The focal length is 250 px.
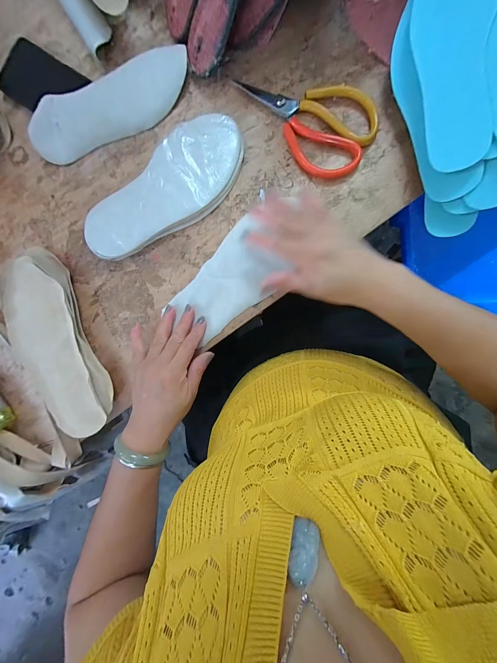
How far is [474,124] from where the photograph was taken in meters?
0.252

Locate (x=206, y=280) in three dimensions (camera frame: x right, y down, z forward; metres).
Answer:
(-0.057, -0.069, 0.342)

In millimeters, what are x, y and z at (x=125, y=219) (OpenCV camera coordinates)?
(-161, -147, 333)

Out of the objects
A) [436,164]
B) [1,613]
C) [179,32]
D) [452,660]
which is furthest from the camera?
[1,613]

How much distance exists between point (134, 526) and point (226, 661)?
0.733ft

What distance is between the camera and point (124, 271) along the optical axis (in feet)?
1.179

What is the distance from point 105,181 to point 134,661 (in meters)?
0.487

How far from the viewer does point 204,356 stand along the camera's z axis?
32.6 cm

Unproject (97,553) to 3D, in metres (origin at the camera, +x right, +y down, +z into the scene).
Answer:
(-0.181, 0.266, 0.303)

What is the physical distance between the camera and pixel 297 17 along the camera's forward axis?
1.079ft

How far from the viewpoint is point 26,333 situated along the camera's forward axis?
0.353 meters

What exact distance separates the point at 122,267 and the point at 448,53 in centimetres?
43.9

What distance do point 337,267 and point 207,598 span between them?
0.287 m

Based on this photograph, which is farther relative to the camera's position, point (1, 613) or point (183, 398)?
point (1, 613)

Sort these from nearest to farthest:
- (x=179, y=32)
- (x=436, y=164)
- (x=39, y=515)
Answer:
1. (x=436, y=164)
2. (x=179, y=32)
3. (x=39, y=515)

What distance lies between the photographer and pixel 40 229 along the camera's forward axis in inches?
14.70

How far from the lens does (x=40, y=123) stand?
0.349 meters

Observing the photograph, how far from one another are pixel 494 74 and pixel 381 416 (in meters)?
0.343

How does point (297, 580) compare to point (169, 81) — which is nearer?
point (297, 580)

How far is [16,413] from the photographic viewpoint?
37.7 cm

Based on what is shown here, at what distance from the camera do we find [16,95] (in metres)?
0.378

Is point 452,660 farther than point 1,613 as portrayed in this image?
No

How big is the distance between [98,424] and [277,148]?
0.434m
